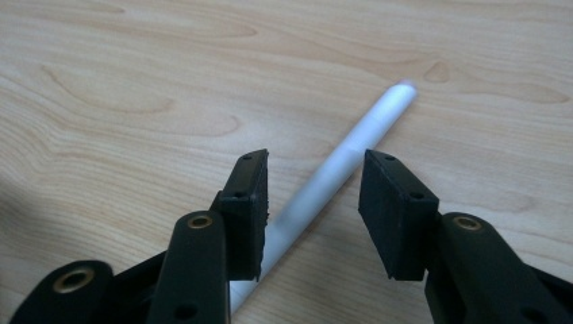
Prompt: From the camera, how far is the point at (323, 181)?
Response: 124 mm.

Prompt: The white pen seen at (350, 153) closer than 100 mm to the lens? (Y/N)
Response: N.

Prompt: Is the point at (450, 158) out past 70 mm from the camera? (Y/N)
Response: Y.

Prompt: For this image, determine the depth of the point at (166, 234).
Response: 130 mm.

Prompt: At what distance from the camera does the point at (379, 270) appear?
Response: 115 mm.

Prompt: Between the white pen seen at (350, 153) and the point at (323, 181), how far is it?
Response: 18 mm.

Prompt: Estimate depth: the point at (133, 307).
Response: 60 mm.

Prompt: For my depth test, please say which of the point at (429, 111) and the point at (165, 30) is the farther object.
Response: The point at (165, 30).

